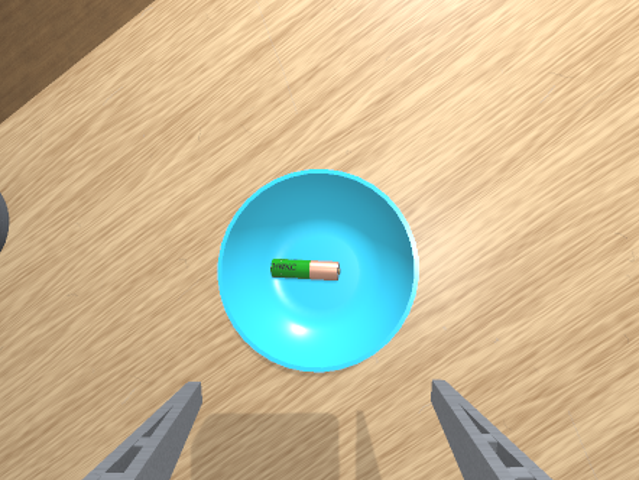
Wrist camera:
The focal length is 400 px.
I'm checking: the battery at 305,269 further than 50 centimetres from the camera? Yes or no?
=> no
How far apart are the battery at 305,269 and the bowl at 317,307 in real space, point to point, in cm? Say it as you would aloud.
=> three centimetres
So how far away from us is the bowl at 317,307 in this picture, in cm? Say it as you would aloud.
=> thirty centimetres
